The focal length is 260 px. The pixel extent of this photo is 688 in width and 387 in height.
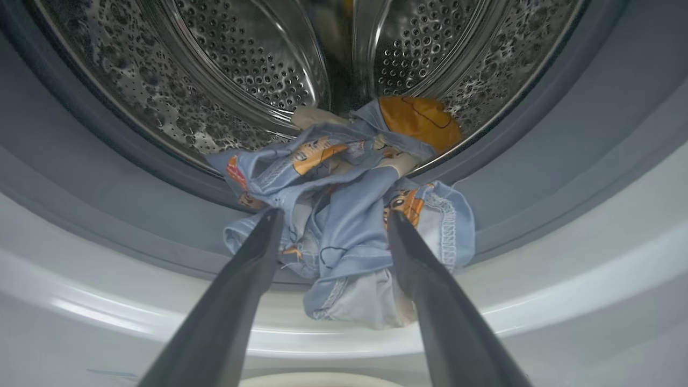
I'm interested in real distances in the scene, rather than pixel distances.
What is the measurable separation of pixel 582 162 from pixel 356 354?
8.34 inches

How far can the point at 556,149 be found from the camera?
0.115 metres

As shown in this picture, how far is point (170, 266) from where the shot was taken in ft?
0.549

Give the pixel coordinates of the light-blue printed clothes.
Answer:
[344,225]

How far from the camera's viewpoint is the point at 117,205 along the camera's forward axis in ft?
0.535

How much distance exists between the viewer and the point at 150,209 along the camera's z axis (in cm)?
17.7

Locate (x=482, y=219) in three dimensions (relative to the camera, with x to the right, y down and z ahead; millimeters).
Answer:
(76, 18, 142)

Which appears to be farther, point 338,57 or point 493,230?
point 338,57

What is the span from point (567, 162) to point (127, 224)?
0.236m

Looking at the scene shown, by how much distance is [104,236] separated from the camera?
0.151m

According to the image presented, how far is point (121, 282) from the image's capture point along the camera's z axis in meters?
0.182

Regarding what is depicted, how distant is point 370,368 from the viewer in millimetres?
233

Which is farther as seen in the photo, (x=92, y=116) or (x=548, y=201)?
(x=92, y=116)

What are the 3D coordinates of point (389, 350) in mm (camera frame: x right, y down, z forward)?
(40, 135, 216)

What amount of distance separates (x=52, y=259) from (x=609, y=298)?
0.346m

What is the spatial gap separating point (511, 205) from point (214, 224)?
190mm

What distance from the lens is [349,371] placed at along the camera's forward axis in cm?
23.7

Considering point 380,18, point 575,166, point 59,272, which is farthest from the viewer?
point 380,18
